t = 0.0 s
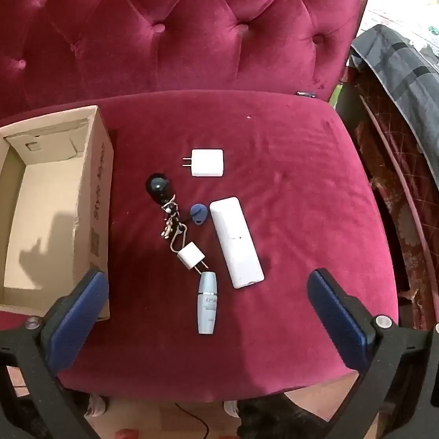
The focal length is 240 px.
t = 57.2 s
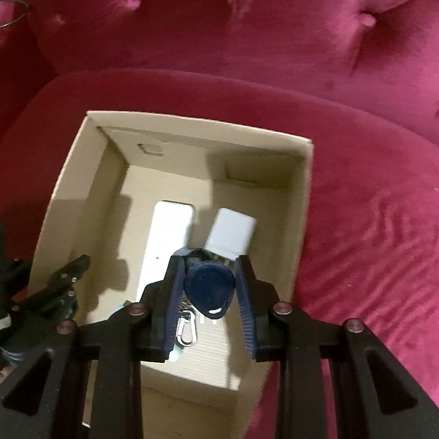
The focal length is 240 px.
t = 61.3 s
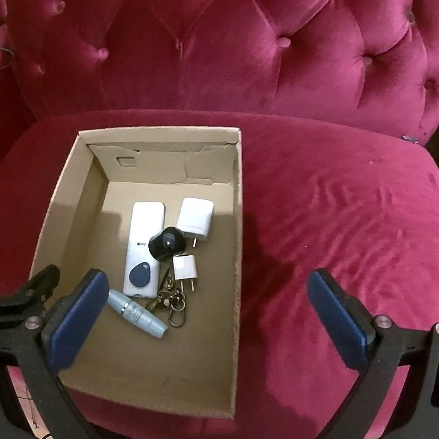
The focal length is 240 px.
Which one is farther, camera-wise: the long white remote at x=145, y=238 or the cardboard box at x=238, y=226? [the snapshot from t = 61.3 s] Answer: long white remote
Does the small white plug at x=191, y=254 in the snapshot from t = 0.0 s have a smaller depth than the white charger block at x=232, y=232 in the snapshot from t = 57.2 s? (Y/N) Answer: N
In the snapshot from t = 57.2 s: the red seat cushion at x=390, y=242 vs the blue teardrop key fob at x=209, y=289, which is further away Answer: red seat cushion
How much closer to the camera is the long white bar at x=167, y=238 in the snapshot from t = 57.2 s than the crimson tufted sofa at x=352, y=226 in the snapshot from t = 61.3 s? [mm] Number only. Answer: 62
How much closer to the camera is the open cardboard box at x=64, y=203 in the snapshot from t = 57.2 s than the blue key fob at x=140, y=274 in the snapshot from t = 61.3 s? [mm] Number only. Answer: 85
